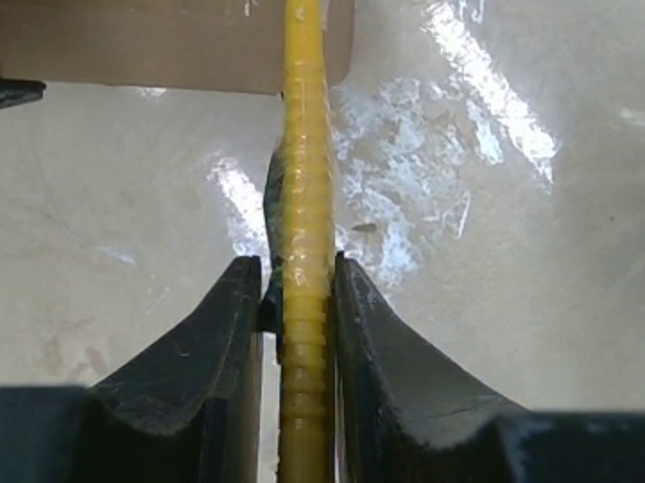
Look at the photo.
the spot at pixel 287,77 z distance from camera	13.9 cm.
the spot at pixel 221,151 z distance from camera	36.2 cm.
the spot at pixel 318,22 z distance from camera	14.5 cm.
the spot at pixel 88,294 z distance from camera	39.2 cm.
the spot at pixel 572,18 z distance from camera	32.8 cm.
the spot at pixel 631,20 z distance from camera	32.5 cm.
